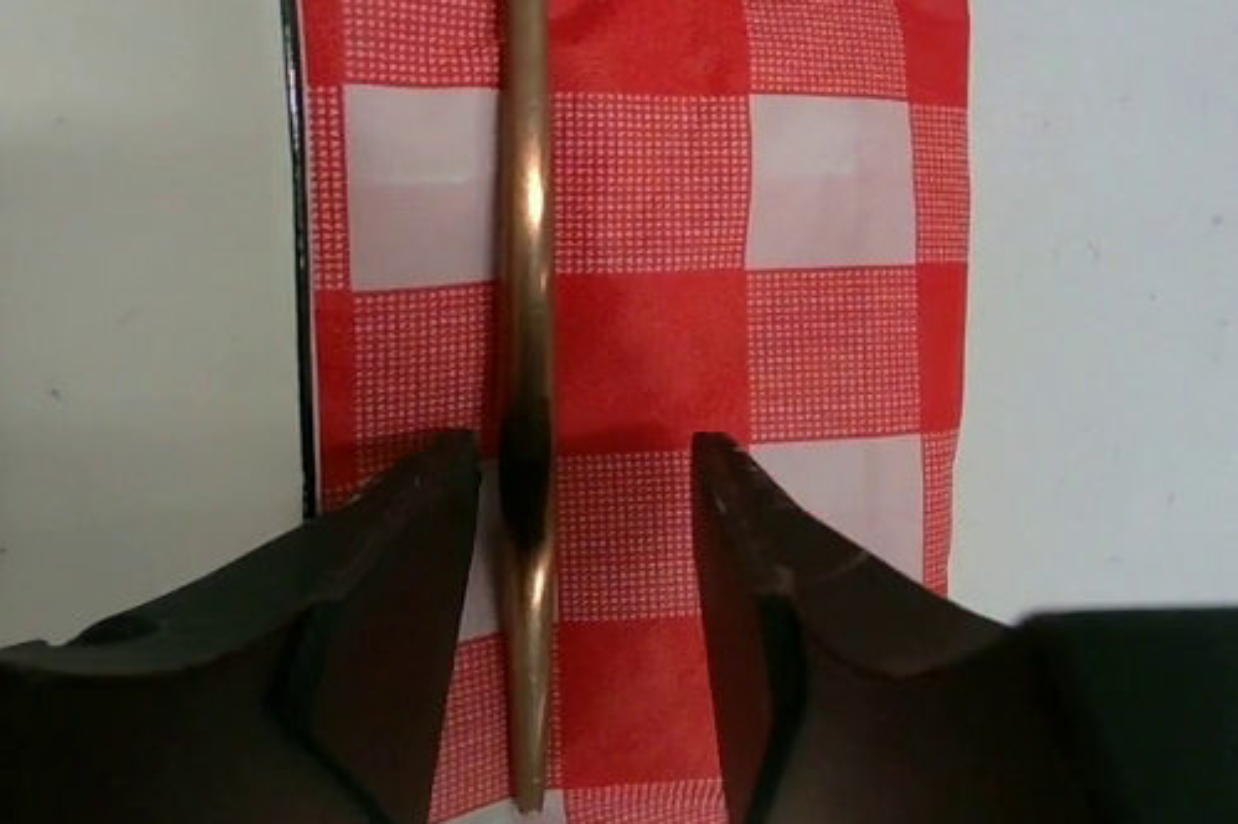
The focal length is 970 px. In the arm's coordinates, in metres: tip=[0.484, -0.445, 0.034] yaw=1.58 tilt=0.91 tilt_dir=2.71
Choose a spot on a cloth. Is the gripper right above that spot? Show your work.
Cloth: pixel (762, 83)
Where the gripper would land: (595, 451)
Offset right in the image ≈ 0.029 m
Offset up in the image ≈ 0.057 m
Image right, in the arm's axes = (cos(yaw), sin(yaw)) = (cos(1.58), sin(1.58)) = (-0.009, 1.000)
Image up, in the arm's axes = (-sin(yaw), cos(yaw)) = (-1.000, -0.009)
Move = offset right * image right + offset up * image up = 0.029 * (-0.009, 1.000) + 0.057 * (-1.000, -0.009) = (-0.057, 0.028) m
Goal = tip + move = (0.484, -0.445) + (-0.057, 0.028) = (0.427, -0.417) m
Length of the move = sqrt((-0.057)^2 + 0.028^2) = 0.064 m
Lined up (within 0.02 m)? 0.064 >= 0.02, so no
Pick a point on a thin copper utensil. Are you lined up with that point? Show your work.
Thin copper utensil: pixel (524, 281)
Where the gripper would land: (595, 451)
Offset right in the image ≈ -0.012 m
Offset up in the image ≈ 0.026 m
Image right, in the arm's axes = (cos(yaw), sin(yaw)) = (cos(1.58), sin(1.58)) = (-0.009, 1.000)
Image up, in the arm's axes = (-sin(yaw), cos(yaw)) = (-1.000, -0.009)
Move = offset right * image right + offset up * image up = -0.012 * (-0.009, 1.000) + 0.026 * (-1.000, -0.009) = (-0.026, -0.012) m
Goal = tip + move = (0.484, -0.445) + (-0.026, -0.012) = (0.458, -0.457) m
Length of the move = sqrt((-0.026)^2 + (-0.012)^2) = 0.029 m
Lined up (within 0.02 m)? 0.029 >= 0.02, so no
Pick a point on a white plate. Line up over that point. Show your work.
White plate: pixel (73, 326)
Where the gripper would land: (595, 451)
Offset right in the image ≈ -0.069 m
Offset up in the image ≈ 0.023 m
Image right, in the arm's axes = (cos(yaw), sin(yaw)) = (cos(1.58), sin(1.58)) = (-0.009, 1.000)
Image up, in the arm's axes = (-sin(yaw), cos(yaw)) = (-1.000, -0.009)
Move = offset right * image right + offset up * image up = -0.069 * (-0.009, 1.000) + 0.023 * (-1.000, -0.009) = (-0.022, -0.069) m
Goal = tip + move = (0.484, -0.445) + (-0.022, -0.069) = (0.462, -0.514) m
Length of the move = sqrt((-0.022)^2 + (-0.069)^2) = 0.072 m
Already lined up (within 0.02 m)? 0.072 >= 0.02, so no
